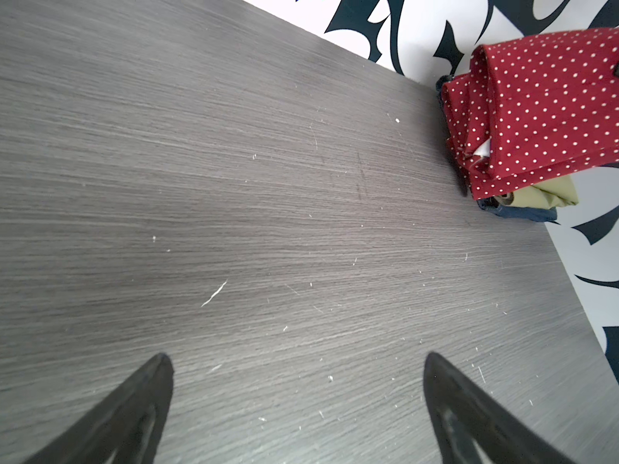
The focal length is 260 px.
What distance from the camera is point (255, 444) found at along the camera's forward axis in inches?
6.81

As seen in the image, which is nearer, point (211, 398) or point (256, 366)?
point (211, 398)

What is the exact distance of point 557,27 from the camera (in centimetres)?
49.0

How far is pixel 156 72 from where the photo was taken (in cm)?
21.8

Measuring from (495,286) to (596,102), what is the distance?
262 millimetres

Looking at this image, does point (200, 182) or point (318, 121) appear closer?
point (200, 182)

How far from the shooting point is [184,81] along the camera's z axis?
23.0 cm

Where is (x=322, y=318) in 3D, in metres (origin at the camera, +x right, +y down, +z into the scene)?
(0.011, 0.070, 0.229)

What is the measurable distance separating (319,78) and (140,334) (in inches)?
13.04

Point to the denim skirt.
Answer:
(528, 213)

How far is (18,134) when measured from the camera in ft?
0.50

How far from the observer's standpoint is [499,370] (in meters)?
0.33

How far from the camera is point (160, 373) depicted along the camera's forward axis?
0.09 meters

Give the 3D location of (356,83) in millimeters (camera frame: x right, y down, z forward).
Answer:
(68, -205, 380)

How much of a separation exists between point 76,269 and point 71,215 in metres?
0.03

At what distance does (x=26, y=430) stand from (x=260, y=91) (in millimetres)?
296

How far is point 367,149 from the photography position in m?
0.34

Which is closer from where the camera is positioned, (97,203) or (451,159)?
(97,203)
